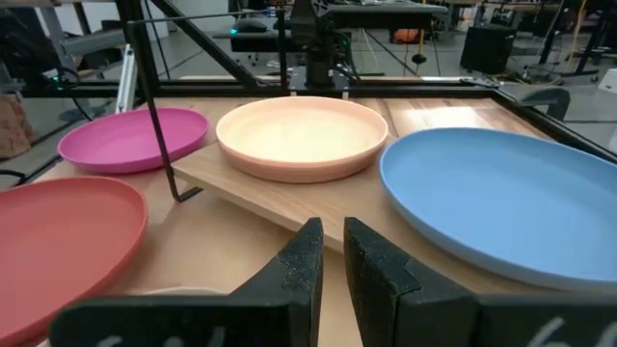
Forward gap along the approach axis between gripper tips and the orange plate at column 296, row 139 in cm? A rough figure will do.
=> 27
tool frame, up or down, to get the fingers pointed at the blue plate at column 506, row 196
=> down
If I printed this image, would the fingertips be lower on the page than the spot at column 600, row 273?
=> no
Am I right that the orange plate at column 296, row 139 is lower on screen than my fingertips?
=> no
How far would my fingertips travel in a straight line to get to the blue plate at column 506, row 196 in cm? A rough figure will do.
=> 24
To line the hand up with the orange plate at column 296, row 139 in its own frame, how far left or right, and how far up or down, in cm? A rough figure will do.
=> left 2, down 4
